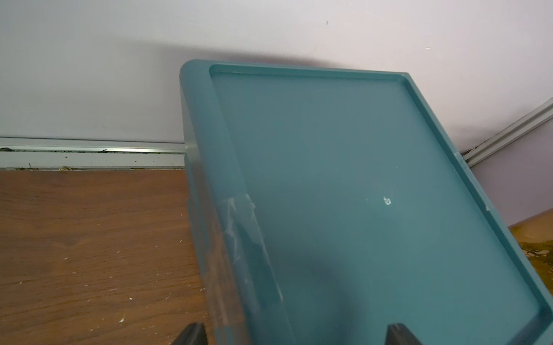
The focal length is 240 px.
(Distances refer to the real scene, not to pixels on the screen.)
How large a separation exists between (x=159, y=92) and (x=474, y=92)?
48.0 cm

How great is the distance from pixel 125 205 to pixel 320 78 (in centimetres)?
26.6

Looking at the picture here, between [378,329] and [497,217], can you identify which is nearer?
[378,329]

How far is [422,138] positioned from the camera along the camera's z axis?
0.619 feet

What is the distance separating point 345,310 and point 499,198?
0.647m

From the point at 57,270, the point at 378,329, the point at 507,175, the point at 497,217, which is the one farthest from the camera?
the point at 507,175

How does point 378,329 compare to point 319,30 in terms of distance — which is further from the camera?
point 319,30

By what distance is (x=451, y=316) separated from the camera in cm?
12.5

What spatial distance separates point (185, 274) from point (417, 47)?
38.6cm

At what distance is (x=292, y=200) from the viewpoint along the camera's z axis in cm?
13.0

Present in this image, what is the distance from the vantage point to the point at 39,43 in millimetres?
241

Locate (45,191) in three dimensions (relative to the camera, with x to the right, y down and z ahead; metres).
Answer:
(-0.252, 0.020, 0.298)

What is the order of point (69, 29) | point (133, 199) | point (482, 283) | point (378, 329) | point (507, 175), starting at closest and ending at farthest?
point (378, 329), point (482, 283), point (69, 29), point (133, 199), point (507, 175)

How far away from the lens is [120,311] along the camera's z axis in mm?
261

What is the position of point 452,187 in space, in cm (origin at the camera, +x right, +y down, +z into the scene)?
(13.3, 1.1, 17.1)

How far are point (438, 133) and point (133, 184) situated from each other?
344 millimetres

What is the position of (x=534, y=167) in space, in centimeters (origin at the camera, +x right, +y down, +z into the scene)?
(55.7, -1.2, 47.1)

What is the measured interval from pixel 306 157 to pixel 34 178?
32.3cm

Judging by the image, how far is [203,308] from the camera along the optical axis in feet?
0.919

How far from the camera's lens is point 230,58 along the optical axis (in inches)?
10.91

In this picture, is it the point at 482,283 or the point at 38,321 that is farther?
the point at 38,321

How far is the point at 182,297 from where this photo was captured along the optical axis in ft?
0.919

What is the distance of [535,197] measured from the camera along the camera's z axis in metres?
0.470
